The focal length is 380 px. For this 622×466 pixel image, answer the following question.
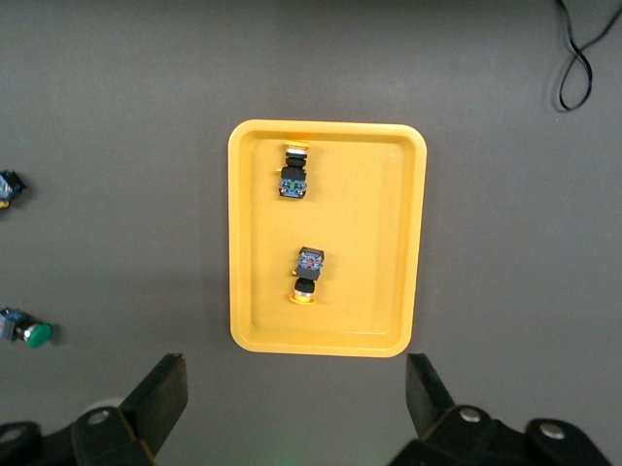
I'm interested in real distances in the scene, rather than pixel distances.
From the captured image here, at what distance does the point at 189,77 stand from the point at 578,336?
691 millimetres

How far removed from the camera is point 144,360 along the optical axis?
60.3 centimetres

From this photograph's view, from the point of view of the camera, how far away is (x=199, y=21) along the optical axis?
1.657ft

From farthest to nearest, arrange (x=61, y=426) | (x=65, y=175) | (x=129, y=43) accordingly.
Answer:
(x=61, y=426)
(x=65, y=175)
(x=129, y=43)

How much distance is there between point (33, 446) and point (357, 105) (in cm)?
49.9

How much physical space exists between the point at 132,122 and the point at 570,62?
60.8cm

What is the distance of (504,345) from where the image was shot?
1.888 feet

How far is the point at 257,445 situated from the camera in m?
0.625

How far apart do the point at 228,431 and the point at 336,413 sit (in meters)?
0.183

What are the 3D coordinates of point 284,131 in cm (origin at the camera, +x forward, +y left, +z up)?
(50.2, 3.9, 13.8)

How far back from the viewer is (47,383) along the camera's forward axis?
0.617 metres

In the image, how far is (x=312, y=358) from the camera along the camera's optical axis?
0.591 m

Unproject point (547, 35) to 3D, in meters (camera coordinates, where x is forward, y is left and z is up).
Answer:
(0.493, -0.310, 0.264)

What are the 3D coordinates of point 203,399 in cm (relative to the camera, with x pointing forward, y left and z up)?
(61.2, 18.0, -27.1)

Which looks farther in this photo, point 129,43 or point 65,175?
point 65,175

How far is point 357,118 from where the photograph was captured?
1.711 feet

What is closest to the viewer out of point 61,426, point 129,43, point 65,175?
point 129,43

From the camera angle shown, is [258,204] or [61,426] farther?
[61,426]

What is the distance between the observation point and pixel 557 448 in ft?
0.294

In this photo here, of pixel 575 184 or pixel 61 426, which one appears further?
pixel 61 426

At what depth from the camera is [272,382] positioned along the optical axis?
60.2cm

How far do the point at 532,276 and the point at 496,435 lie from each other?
0.532 meters

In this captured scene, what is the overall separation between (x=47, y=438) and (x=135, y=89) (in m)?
0.525
